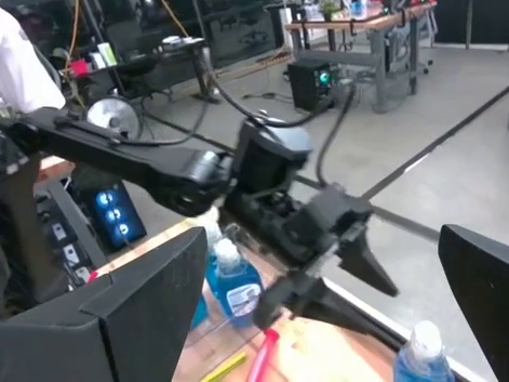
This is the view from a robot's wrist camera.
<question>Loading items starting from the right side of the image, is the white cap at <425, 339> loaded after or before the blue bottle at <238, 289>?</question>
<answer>before</answer>
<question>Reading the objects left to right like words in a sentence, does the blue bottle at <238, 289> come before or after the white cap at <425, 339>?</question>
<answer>before</answer>
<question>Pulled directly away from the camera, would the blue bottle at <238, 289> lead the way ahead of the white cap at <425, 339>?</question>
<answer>yes</answer>
